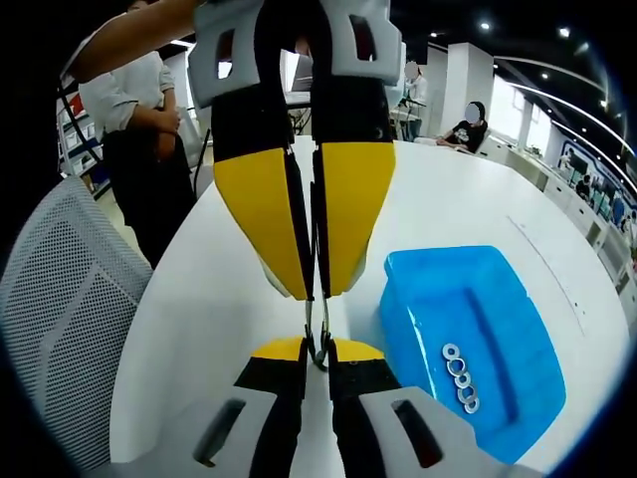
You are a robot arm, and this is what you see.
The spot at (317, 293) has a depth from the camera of 18 cm.
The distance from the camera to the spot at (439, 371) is 12 cm.
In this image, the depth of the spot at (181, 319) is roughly 15 cm.
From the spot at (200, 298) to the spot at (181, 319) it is 3 cm.
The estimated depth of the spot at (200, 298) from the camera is 17 cm.
